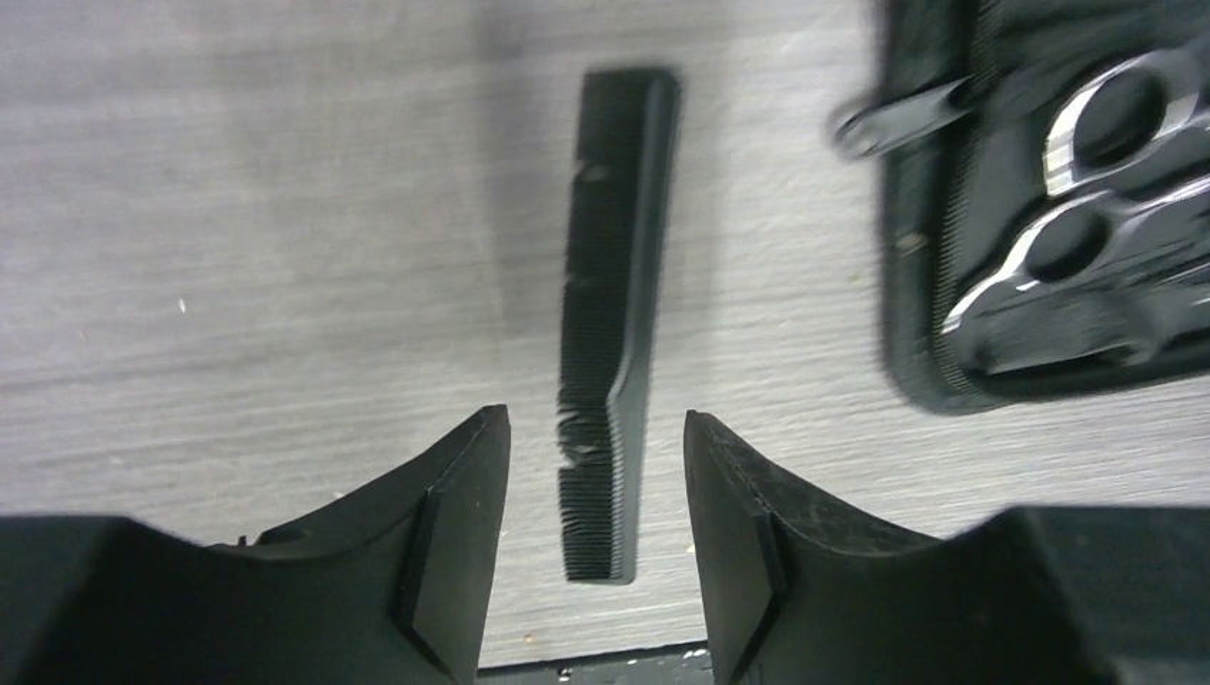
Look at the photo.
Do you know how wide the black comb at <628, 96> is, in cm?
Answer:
Best guess: 2.3 centimetres.
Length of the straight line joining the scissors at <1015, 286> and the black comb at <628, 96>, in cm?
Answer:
Around 11.0 centimetres.
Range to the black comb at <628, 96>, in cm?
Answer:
It's about 12.7 centimetres away.
